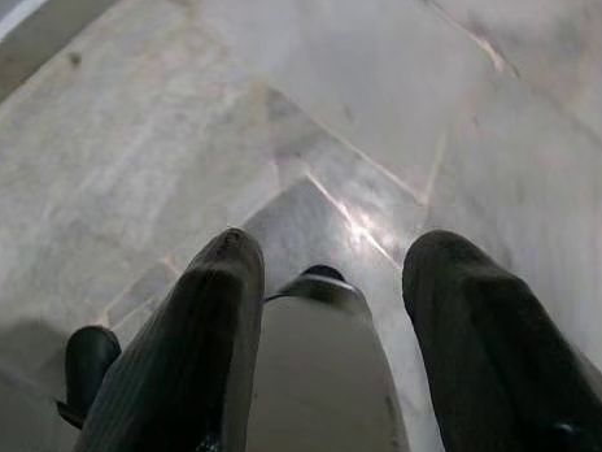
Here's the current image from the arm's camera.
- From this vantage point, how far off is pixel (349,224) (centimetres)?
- 63.7 centimetres, roughly.
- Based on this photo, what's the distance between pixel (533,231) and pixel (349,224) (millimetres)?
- My estimate is 218 millimetres.
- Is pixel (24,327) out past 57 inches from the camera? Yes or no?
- No.
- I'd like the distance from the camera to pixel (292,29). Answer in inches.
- 25.8 inches from the camera.
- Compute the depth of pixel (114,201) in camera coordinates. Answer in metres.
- Depth: 0.651 metres.
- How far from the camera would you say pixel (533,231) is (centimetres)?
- It's about 62.7 centimetres away.
